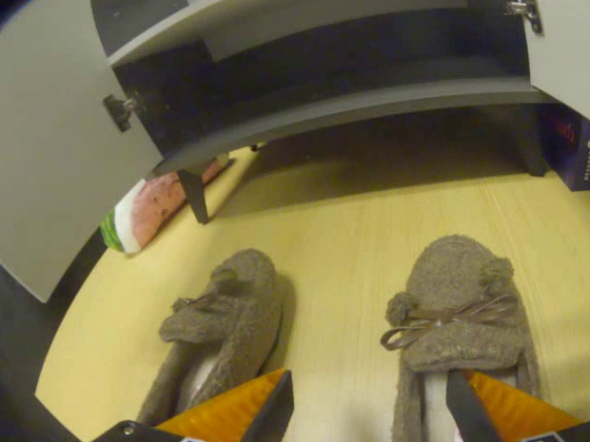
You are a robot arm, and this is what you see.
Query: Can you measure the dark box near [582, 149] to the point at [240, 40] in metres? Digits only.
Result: 0.552
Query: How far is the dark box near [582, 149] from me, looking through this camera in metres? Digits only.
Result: 0.207
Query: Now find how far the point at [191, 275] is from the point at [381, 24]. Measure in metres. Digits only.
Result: 0.516
